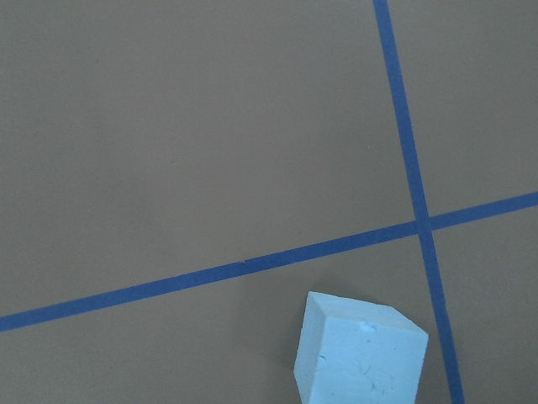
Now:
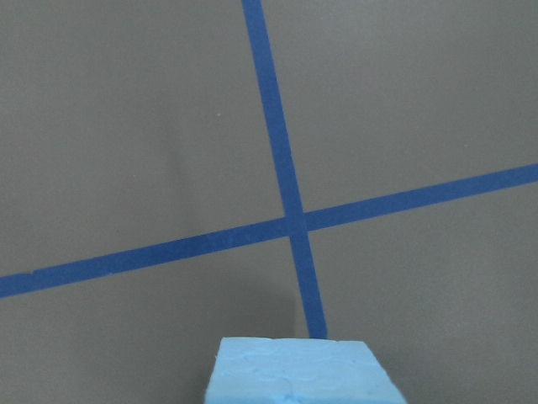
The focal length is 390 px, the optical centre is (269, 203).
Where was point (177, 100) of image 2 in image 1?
[340, 138]
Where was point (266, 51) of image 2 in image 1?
[403, 99]
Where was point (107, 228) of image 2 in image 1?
[292, 230]
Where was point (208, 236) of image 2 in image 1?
[361, 235]
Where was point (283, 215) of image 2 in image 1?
[414, 219]
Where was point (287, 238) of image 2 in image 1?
[416, 236]
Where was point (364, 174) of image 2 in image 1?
[473, 188]
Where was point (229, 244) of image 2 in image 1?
[376, 240]
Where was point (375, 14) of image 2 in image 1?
[482, 68]
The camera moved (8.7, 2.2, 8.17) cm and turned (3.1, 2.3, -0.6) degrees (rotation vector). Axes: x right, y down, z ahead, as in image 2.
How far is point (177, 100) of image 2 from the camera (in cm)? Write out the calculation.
In image 1: (340, 138)
Lens distortion: small
Corrected for the turn = (340, 138) rotated by (-3.1, -2.3, 0.6) degrees = (324, 161)
Shift in x = 324 − 177 = 147 px
Pixels from centre = 324 − 269 = 55 px
Depth = (focal length × move right − pixels from centre × move ahead) / shift = (390 × 8.7 − 55 × 8.17) / 147 = (3393 − 449.35) / 147 = 2943.65 / 147 = 20.0 cm
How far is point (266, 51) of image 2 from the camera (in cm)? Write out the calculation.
In image 1: (403, 99)
Lens distortion: small
Corrected for the turn = (403, 99) rotated by (-3.1, -2.3, 0.6) degrees = (385, 124)
Shift in x = 385 − 266 = 119 px
Pixels from centre = 385 − 269 = 116 px
Depth = (focal length × move right − pixels from centre × move ahead) / shift = (390 × 8.7 − 116 × 8.17) / 119 = (3393 − 947.72) / 119 = 2445.28 / 119 = 20.5 cm
